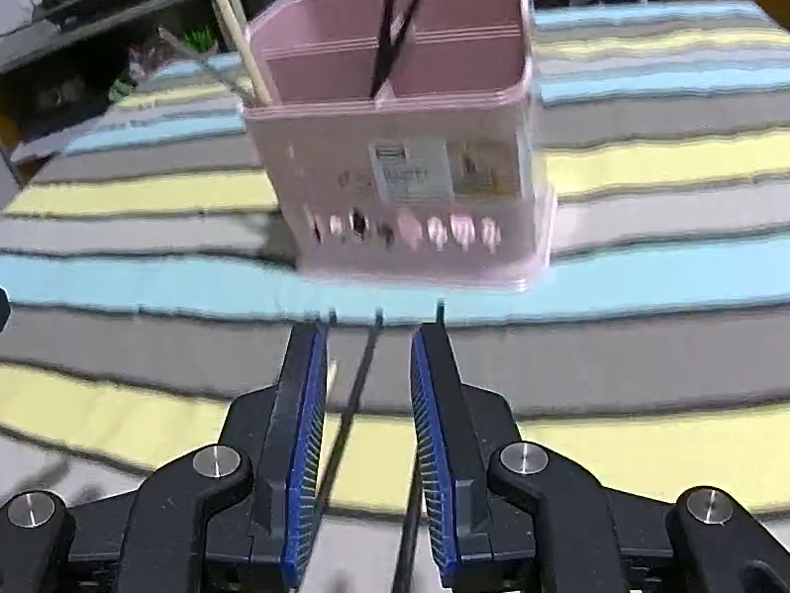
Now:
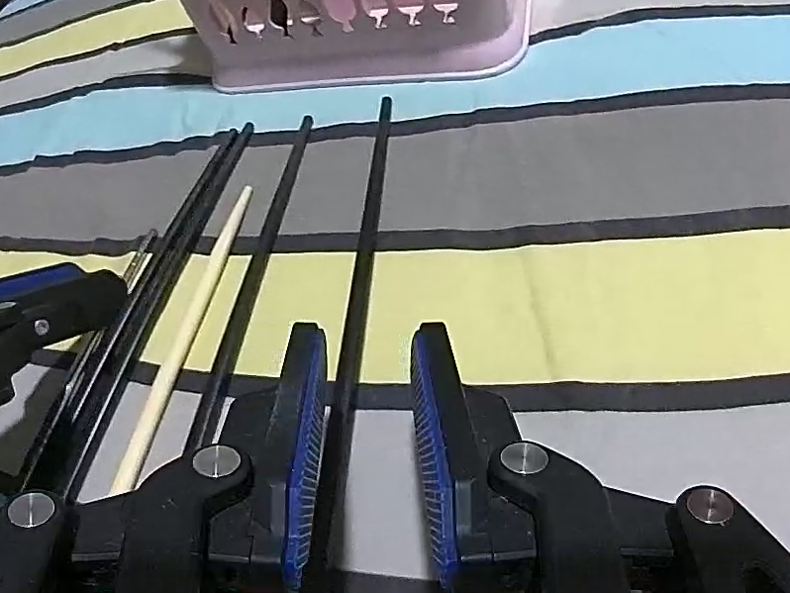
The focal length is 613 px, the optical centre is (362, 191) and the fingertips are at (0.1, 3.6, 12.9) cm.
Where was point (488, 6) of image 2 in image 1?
[522, 237]
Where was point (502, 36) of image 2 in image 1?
[530, 257]
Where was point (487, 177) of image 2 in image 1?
[512, 371]
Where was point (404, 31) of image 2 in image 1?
[457, 254]
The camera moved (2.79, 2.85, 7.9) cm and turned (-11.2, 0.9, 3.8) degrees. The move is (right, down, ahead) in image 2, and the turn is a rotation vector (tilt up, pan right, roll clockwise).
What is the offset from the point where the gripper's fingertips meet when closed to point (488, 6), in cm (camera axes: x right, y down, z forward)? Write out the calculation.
Same point in image 1: (522, 237)
Lens distortion: too large to triangulate
Depth by eye ≈ 21.6 cm
Right of the camera ≈ 4.7 cm
Down from the camera ≈ -6.9 cm
From the fingertips = (right, down, depth) - fingertips = (4.7, -6.9, 21.6) - (0.1, 3.6, 12.9) = (4.6, -10.5, 8.7) cm
Would the fingertips close on that exact spot? no
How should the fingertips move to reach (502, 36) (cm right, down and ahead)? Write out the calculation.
Same point in image 1: (530, 257)
Lens distortion: too large to triangulate
Depth by eye ≈ 22.7 cm
Right of the camera ≈ 5.4 cm
Down from the camera ≈ -6.0 cm
From the fingertips = (right, down, depth) - fingertips = (5.4, -6.0, 22.7) - (0.1, 3.6, 12.9) = (5.3, -9.6, 9.8) cm
Would the fingertips close on that exact spot? no
